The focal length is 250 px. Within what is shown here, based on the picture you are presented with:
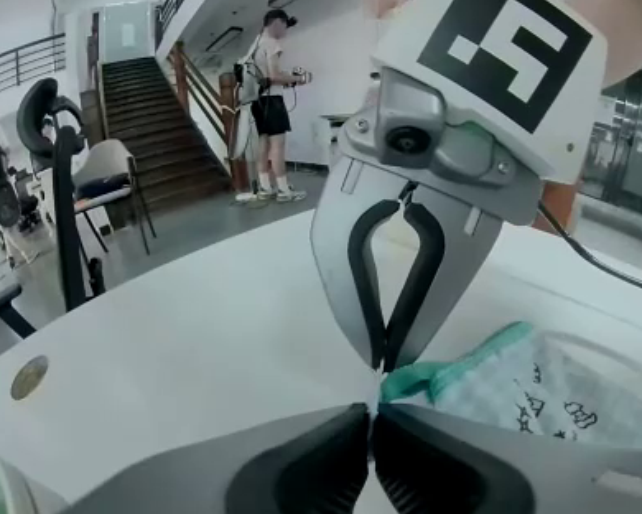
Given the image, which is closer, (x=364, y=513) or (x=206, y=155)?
(x=364, y=513)

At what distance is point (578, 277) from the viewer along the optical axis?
231 millimetres

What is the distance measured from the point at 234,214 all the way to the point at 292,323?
2.09m

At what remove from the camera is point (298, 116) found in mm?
3514

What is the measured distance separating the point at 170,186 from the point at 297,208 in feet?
5.45

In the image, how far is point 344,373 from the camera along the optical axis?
16.7 cm

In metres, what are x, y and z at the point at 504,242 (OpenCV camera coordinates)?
(0.287, -0.028, 0.328)

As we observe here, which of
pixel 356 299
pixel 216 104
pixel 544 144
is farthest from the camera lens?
pixel 216 104

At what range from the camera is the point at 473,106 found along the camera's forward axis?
82mm

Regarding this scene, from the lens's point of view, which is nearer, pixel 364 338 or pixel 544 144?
pixel 544 144

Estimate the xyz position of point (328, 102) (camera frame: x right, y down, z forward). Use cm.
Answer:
(4.4, -201.4, 302.8)

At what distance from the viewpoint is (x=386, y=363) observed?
0.415 ft

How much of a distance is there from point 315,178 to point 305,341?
3.28 m

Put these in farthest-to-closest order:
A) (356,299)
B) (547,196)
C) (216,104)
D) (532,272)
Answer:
(216,104), (547,196), (532,272), (356,299)

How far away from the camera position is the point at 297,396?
6.05 inches

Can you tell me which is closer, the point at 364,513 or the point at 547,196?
the point at 364,513

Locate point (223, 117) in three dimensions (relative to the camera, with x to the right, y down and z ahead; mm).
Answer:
(-1131, -1566, 2625)

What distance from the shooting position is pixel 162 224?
208.7 centimetres

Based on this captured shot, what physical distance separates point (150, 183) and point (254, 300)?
3.15 m

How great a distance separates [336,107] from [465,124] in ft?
11.20

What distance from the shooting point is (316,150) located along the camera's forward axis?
354.8cm

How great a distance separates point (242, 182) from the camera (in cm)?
281.4

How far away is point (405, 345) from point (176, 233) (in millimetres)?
2127
